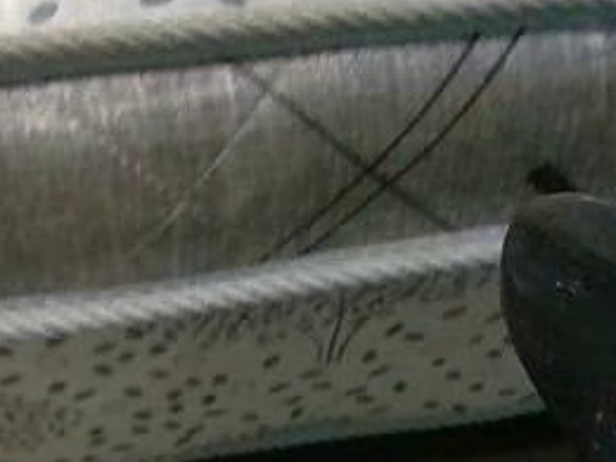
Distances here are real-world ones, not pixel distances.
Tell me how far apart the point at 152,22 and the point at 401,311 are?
0.410 ft

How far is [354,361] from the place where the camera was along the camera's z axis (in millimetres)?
335

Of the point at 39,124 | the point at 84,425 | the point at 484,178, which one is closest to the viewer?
the point at 39,124

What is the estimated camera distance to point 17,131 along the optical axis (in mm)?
230

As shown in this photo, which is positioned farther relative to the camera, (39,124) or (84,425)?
(84,425)

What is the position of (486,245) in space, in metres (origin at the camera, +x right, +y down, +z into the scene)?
(0.050, 0.004, 0.288)

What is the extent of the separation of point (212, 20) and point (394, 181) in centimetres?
6.6

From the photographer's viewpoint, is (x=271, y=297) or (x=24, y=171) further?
(x=271, y=297)

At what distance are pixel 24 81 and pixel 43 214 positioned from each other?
0.114ft

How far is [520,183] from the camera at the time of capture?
27.8 centimetres

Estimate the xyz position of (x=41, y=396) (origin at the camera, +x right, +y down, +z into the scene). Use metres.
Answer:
(-0.084, 0.053, 0.300)

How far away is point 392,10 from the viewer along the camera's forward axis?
250 mm

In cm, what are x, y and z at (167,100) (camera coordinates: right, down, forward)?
(-3.5, -3.2, 23.8)

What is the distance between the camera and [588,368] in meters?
0.09

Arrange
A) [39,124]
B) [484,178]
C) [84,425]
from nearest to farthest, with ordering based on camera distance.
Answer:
[39,124] < [484,178] < [84,425]

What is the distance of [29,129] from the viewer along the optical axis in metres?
0.23

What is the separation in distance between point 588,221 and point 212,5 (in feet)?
0.56

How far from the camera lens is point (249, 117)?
0.24 meters

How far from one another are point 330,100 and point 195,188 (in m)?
0.04

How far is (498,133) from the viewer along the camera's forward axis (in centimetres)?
26.6

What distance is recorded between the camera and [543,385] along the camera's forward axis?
0.10m

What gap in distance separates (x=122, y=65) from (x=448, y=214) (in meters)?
0.10

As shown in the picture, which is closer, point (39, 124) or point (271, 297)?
point (39, 124)
